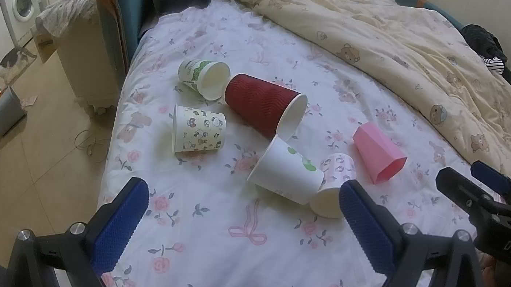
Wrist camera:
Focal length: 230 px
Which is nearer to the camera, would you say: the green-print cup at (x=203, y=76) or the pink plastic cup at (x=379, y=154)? pink plastic cup
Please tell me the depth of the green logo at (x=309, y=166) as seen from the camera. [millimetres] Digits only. 264
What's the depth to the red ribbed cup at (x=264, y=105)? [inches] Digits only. 12.8
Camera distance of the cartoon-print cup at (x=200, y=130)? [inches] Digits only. 11.4
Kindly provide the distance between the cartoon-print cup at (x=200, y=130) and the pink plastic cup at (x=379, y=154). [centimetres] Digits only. 26.9
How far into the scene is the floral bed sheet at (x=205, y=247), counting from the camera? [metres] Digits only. 0.220
